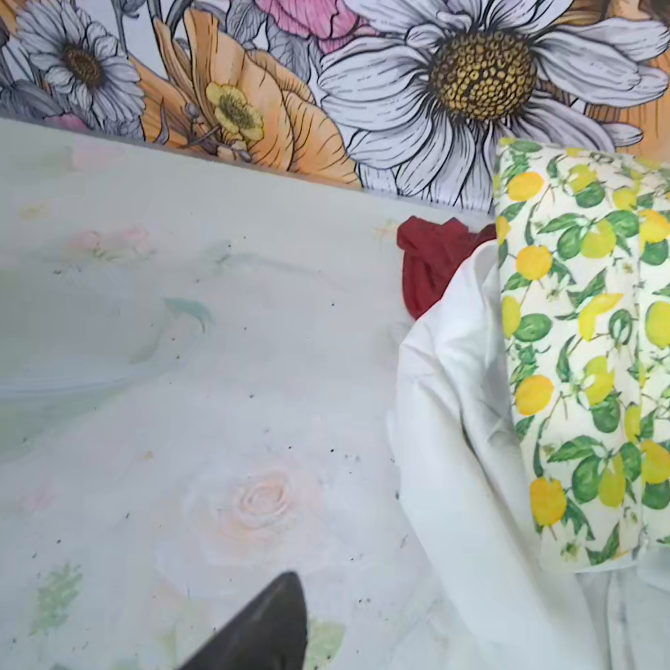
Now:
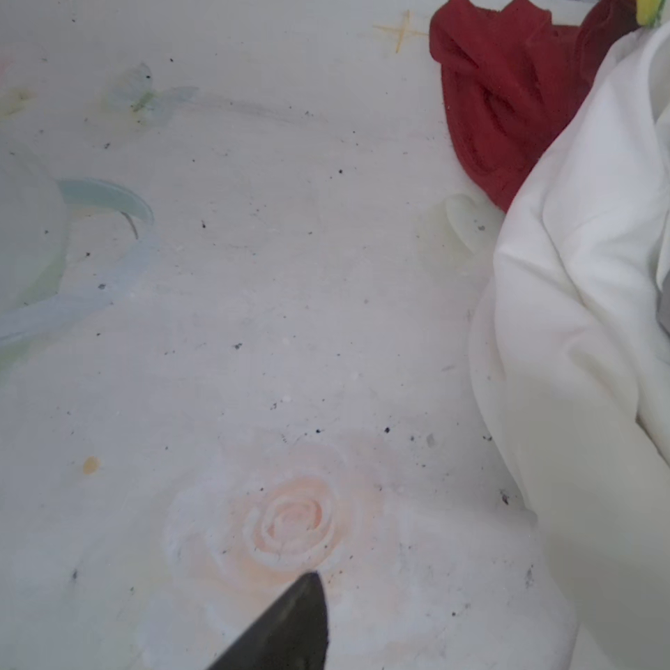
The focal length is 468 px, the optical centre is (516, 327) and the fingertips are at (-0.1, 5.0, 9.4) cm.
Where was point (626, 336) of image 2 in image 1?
[458, 387]
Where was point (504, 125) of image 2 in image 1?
[435, 285]
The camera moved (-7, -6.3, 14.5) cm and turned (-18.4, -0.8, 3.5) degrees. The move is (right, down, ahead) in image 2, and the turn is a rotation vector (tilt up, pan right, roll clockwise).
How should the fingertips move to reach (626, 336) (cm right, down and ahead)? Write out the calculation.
In image 1: (458, 387)
Lens distortion: small
Without the rotation = (458, 387) rotated by (18.4, 0.8, -3.5) degrees = (463, 239)
Disparity in x = 463 - 626 = -163 px
Pixels from centre = 463 - 516 = -53 px
Depth = (focal length * move right - pixels from centre * move ahead) / disparity = (468 * (-7) - (-53) * 14.5) / (-163) = (-3276 - (-768.5)) / (-163) = -2507.5 / (-163) = 15.4 cm
Right of the camera = (x - centre x) * depth / focal length = (626 - 516) * 15.4 / 468 = 3.6 cm
Down from the camera = (y - centre y) * depth / focal length = (336 - 327) * 15.4 / 468 = 0.3 cm
Offset = (right, down, depth) - fingertips = (3.6, 0.3, 15.4) - (-0.1, 5.0, 9.4) = (3.7, -4.7, 6.0) cm
Would the fingertips close on that exact spot? no
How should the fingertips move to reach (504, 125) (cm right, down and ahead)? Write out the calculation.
In image 1: (435, 285)
Lens distortion: small
Without the rotation = (435, 285) rotated by (18.4, 0.8, -3.5) degrees = (428, 129)
Disparity in x = 428 - 504 = -76 px
Pixels from centre = 428 - 516 = -88 px
Depth = (focal length * move right - pixels from centre * move ahead) / disparity = (468 * (-7) - (-88) * 14.5) / (-76) = (-3276 - (-1276)) / (-76) = -2000 / (-76) = 26.3 cm
Right of the camera: about -0.7 cm
Down from the camera: about -10.6 cm
Offset = (right, down, depth) - fingertips = (-0.7, -10.6, 26.3) - (-0.1, 5.0, 9.4) = (-0.6, -15.6, 16.9) cm
Would the fingertips close on that exact spot? no
